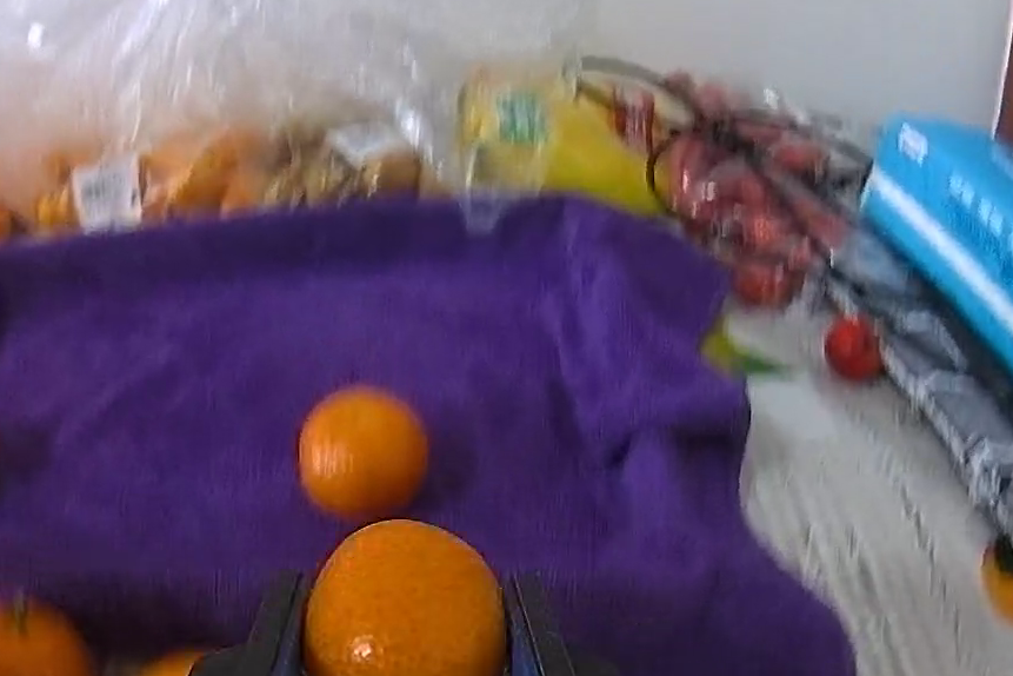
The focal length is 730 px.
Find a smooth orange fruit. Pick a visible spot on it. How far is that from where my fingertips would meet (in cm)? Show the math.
Where the fingertips would meet: pixel (412, 608), depth ~ 12.9 cm
Smooth orange fruit: pixel (401, 647), depth ~ 9.5 cm
Ahead = object depth - fingertip depth = 9.5 - 12.9 = -3.4 cm
Right of the fingertips ~ -0.2 cm
Down from the fingertips ~ -0.4 cm
Straight-line distance = sqrt(ahead**2 + right**2 + down**2) = sqrt((-3.4)**2 + (-0.2)**2 + (-0.4)**2) = 3.4 cm
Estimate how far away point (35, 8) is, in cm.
20.0
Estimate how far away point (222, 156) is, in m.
0.38
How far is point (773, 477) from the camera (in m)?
0.23
